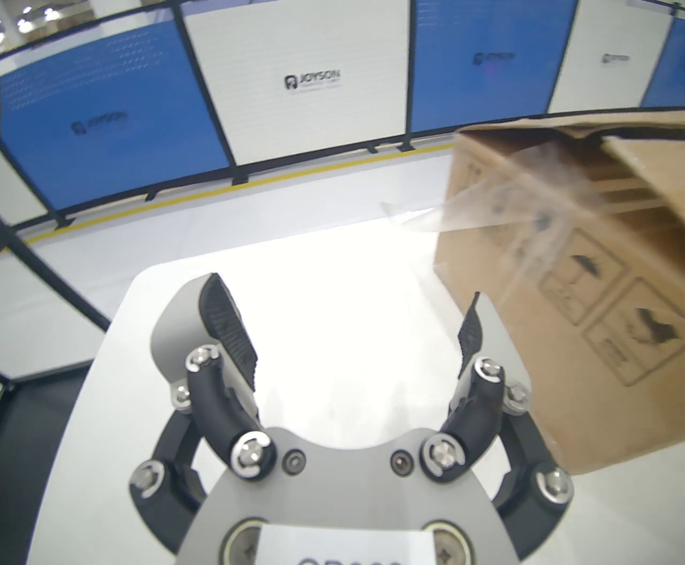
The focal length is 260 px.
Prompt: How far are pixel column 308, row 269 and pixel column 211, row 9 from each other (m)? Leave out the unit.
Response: 2.09

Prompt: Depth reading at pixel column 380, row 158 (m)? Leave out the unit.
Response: 2.23

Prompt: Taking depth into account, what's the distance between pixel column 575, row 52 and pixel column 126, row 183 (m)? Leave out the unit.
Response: 4.06

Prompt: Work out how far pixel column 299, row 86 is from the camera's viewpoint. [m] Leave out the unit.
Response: 1.82

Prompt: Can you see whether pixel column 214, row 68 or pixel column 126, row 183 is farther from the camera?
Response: pixel column 126, row 183

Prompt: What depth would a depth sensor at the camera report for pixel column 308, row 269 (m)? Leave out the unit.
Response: 0.35

